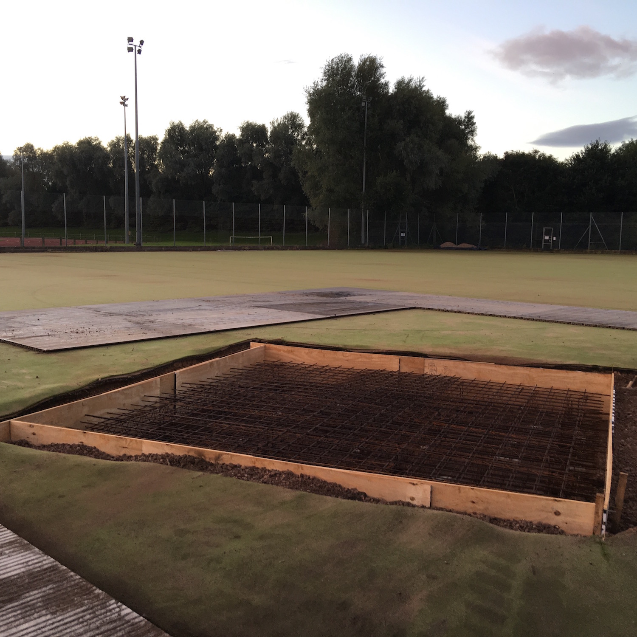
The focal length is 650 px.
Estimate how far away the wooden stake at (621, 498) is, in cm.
285.0
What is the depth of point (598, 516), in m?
2.676
